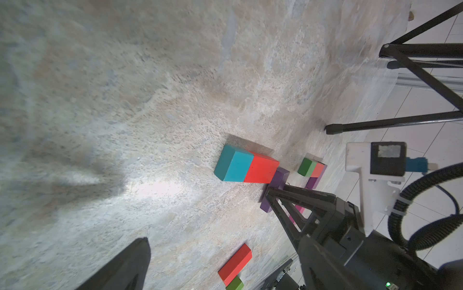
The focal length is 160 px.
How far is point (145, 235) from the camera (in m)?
0.13
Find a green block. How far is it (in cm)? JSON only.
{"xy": [307, 165], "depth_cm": 28.6}
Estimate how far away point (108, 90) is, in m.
0.08
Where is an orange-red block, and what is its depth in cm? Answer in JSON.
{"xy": [264, 165], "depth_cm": 17.9}
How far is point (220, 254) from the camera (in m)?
0.23
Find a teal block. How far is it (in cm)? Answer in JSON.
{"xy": [232, 167], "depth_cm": 14.4}
